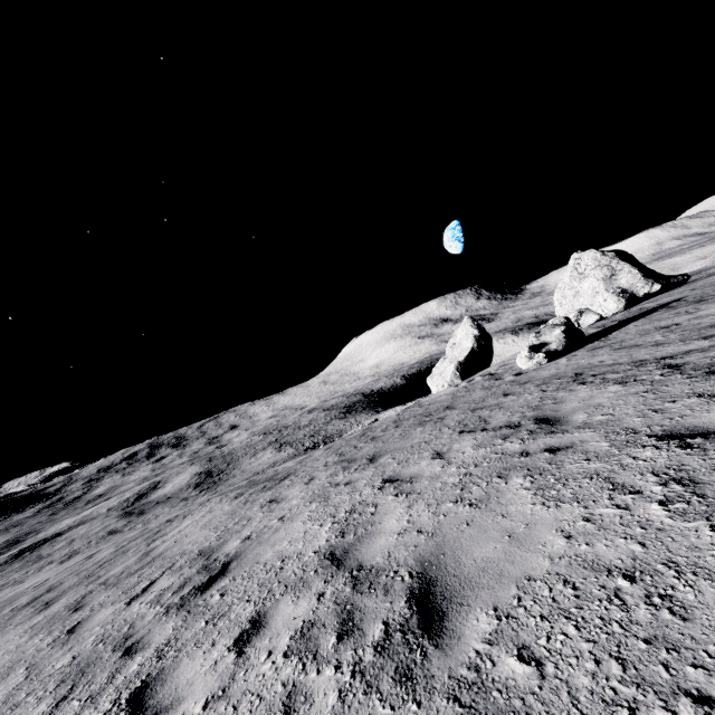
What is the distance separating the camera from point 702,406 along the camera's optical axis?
13.5ft

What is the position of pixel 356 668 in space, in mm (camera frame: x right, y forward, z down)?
(-4, 2486, 2164)

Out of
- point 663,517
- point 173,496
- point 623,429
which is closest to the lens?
point 663,517

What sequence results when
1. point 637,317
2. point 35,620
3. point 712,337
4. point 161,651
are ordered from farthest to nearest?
1. point 637,317
2. point 35,620
3. point 712,337
4. point 161,651

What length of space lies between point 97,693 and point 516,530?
4544 millimetres

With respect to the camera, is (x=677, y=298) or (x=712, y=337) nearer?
(x=712, y=337)

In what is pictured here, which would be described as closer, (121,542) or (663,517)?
(663,517)

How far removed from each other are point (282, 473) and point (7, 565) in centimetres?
8621

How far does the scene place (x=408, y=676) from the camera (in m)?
2.24

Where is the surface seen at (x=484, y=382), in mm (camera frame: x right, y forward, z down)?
(5049, 14234, 1001)

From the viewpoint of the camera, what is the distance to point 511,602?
247 cm

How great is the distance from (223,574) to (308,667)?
336 centimetres

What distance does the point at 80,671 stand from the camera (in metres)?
4.30

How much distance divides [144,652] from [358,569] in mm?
2689

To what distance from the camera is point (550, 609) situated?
2279 mm

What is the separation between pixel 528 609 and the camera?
2.35m

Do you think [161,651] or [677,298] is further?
[677,298]

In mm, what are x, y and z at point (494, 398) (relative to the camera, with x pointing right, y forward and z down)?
(3846, 10047, 1146)

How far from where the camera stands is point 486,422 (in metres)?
7.54

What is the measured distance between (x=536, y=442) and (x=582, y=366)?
17.6ft

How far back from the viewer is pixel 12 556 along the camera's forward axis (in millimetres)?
71438

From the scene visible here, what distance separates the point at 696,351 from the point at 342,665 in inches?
300

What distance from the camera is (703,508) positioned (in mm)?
2559
